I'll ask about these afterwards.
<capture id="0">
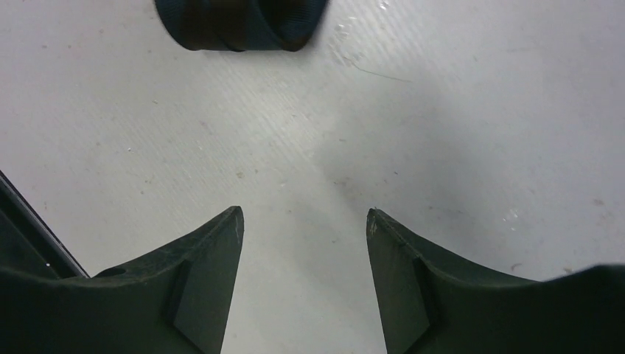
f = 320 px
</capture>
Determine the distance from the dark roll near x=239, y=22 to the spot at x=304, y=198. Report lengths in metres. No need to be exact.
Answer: 0.12 metres.
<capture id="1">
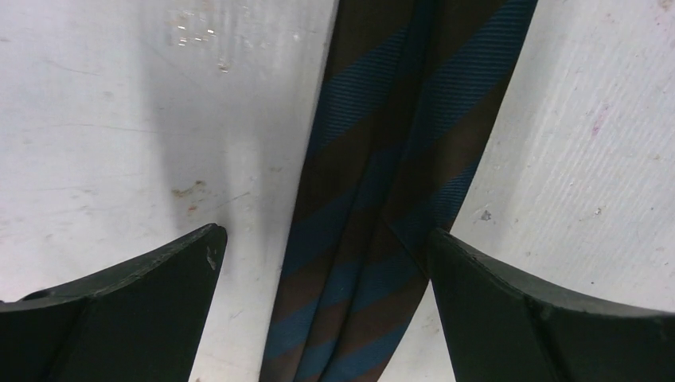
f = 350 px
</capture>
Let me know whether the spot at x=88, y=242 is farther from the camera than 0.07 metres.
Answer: Yes.
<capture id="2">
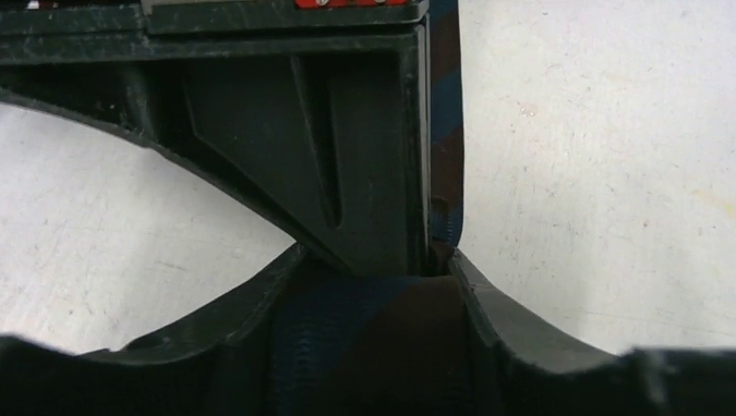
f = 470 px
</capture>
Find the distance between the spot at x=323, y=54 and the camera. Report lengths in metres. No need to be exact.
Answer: 0.10 metres.
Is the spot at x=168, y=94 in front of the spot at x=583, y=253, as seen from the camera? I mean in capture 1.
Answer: Yes.
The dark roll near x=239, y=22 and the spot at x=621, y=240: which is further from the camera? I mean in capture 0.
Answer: The spot at x=621, y=240.
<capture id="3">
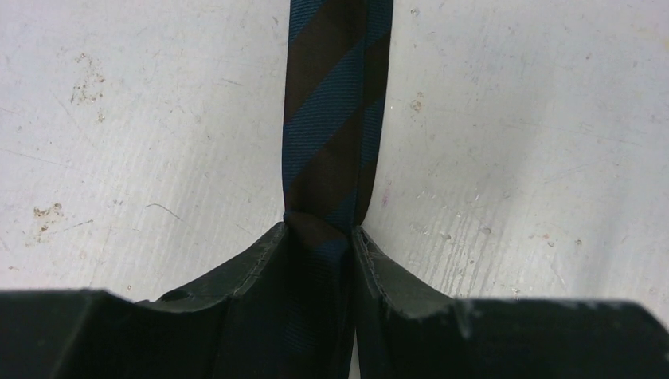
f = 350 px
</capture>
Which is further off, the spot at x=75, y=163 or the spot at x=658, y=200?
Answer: The spot at x=75, y=163.
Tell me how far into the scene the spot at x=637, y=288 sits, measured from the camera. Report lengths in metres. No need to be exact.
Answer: 0.14 metres.
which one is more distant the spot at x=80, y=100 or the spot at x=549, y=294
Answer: The spot at x=80, y=100.
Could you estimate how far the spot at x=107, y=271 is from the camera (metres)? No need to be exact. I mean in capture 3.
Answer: 0.16 metres.
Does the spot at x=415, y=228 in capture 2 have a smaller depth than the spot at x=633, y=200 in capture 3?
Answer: Yes.
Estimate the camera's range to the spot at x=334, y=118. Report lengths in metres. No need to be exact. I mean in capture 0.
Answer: 0.20 metres.
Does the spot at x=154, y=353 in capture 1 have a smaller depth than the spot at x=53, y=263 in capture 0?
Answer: Yes.
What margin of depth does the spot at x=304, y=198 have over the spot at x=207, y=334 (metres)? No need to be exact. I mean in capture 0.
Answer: 0.13 metres.
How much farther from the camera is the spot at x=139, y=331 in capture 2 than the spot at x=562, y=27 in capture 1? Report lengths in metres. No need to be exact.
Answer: 0.03 metres.
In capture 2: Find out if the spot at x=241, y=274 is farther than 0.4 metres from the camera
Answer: No.
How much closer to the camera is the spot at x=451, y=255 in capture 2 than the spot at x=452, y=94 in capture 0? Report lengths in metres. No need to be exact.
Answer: 0.05 metres.
